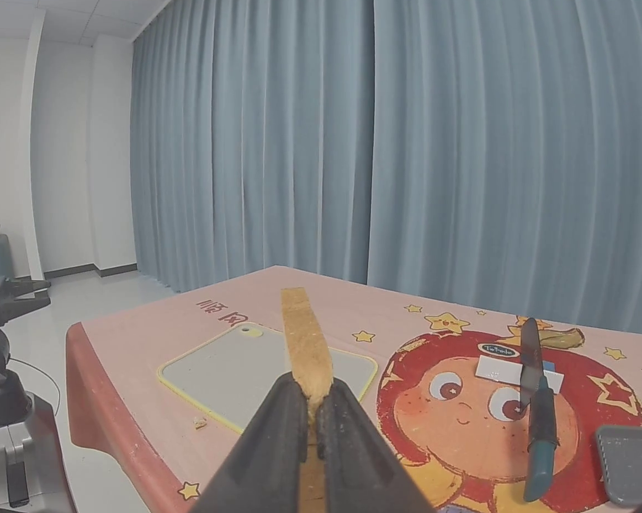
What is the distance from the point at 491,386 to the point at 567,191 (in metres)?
0.816

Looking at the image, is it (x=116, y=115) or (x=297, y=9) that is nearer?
(x=297, y=9)

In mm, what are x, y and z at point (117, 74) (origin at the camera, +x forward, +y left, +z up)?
(2508, 2417, 2106)

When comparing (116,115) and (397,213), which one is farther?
(116,115)

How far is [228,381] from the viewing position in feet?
1.159

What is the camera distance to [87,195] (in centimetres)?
279.2

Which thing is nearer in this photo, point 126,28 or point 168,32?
point 168,32

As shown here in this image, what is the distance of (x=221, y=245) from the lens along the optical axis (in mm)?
1921

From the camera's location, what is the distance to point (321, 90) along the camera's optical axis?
1186 mm

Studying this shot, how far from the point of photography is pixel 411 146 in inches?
41.78

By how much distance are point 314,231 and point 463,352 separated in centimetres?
106.0

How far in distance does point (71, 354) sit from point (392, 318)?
0.582 m

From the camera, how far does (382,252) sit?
118.3cm

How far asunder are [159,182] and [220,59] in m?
1.313

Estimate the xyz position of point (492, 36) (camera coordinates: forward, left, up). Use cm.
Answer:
(75.5, -62.5, 77.4)

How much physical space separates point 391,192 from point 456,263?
38.1 cm

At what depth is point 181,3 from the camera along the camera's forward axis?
1.830 m

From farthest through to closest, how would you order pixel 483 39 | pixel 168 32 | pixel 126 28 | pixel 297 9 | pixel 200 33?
pixel 126 28 → pixel 168 32 → pixel 200 33 → pixel 297 9 → pixel 483 39

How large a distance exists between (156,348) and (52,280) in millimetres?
3620

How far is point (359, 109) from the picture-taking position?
1102 mm

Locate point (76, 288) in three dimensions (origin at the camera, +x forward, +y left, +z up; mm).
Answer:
(2462, 2589, -393)

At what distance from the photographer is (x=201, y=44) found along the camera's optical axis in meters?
1.730

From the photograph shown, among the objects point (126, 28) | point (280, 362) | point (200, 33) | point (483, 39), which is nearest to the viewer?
point (280, 362)
